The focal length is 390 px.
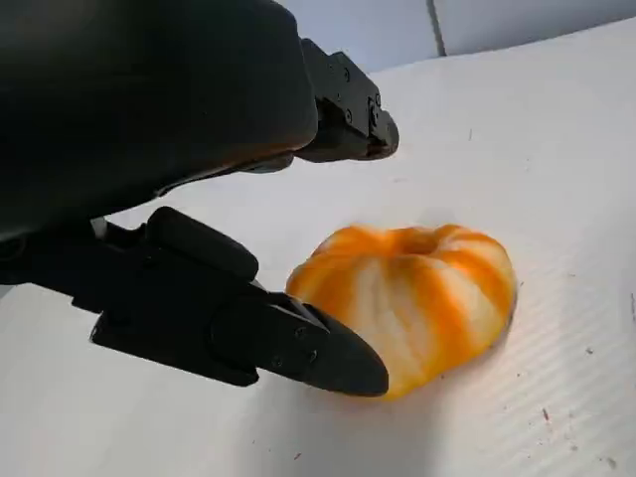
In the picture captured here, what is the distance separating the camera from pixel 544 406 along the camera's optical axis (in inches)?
5.98

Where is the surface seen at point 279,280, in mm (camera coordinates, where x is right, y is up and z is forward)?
(-31, -29, 282)

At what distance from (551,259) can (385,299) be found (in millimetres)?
99

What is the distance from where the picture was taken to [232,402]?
217 mm

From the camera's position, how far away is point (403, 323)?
6.23 inches

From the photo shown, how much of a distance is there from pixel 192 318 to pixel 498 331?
0.135m

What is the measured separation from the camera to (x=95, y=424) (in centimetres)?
24.8

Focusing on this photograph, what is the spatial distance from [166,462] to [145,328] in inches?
6.42

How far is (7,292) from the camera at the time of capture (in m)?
0.497

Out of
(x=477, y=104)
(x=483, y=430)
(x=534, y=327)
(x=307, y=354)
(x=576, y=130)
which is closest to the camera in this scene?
(x=307, y=354)

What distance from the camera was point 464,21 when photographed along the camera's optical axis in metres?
0.387

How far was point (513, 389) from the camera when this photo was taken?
0.161 meters

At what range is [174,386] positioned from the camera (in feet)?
0.805

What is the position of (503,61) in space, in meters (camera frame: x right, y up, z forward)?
(0.173, 0.173, 0.374)

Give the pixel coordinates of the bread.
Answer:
[412,297]

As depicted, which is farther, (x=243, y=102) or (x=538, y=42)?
(x=538, y=42)

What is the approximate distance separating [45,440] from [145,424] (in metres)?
0.086

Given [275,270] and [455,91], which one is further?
[455,91]
